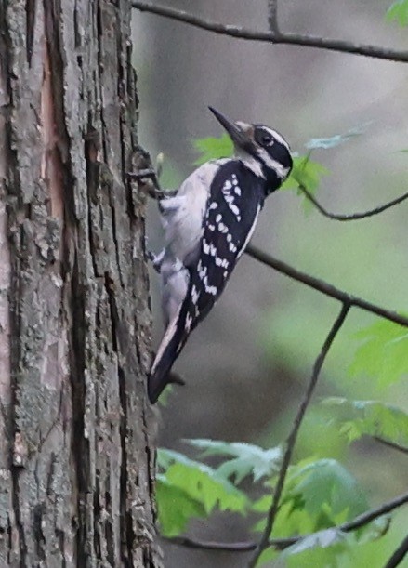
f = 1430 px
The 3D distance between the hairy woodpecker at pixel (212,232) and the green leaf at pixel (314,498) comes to 0.217 m.
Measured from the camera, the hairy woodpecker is 0.989 m away.
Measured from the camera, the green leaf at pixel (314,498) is 0.861 m away.
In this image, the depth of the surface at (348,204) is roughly 1.398 m.
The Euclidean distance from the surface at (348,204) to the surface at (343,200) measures 0.006 m.
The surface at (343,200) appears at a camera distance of 1.401 m.
